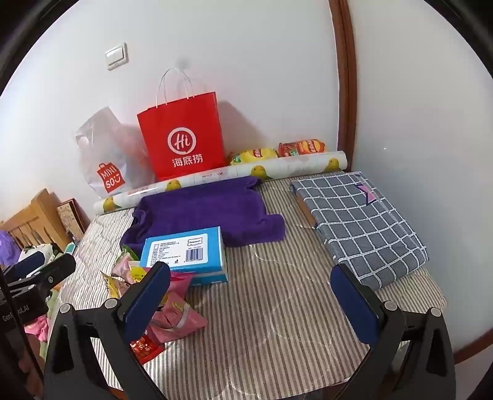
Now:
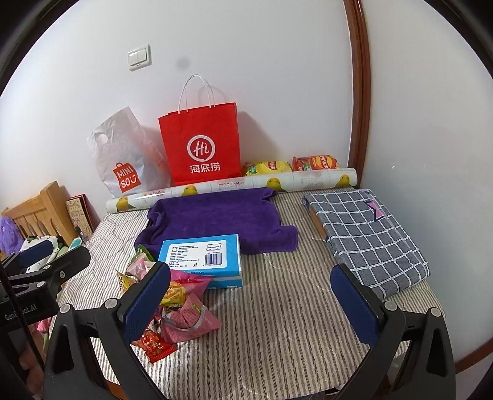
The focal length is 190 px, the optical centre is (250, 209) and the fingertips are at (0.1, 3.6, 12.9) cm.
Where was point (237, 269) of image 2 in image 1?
[219, 263]
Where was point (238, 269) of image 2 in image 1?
[220, 263]
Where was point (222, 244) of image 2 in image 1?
[203, 238]
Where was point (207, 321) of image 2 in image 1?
[191, 319]
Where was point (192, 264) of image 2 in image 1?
[173, 260]
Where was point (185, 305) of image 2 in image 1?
[167, 304]
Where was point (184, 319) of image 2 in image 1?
[167, 319]
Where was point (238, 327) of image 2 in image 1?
[225, 324]
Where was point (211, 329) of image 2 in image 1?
[196, 328]
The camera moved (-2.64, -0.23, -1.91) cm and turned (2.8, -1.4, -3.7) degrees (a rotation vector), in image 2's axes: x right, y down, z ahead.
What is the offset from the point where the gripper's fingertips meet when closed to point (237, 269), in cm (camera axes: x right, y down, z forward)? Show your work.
In image 1: (219, 263)
Lens distortion: too large to triangulate
Depth by eye ~ 30.2 cm
Right of the camera ~ -2.2 cm
Down from the camera ~ 9.8 cm
Offset = (right, down, depth) - fingertips = (-2.2, 9.8, 30.2) - (0.1, 3.6, 12.9) = (-2.3, 6.2, 17.3) cm
Between the fingers? no
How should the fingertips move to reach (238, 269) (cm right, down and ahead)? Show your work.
In image 1: (220, 263)
Lens distortion: too large to triangulate
Depth by eye ~ 30.2 cm
Right of the camera ~ -2.0 cm
Down from the camera ~ 9.8 cm
Offset = (right, down, depth) - fingertips = (-2.0, 9.8, 30.2) - (0.1, 3.6, 12.9) = (-2.1, 6.2, 17.3) cm
Between the fingers? no
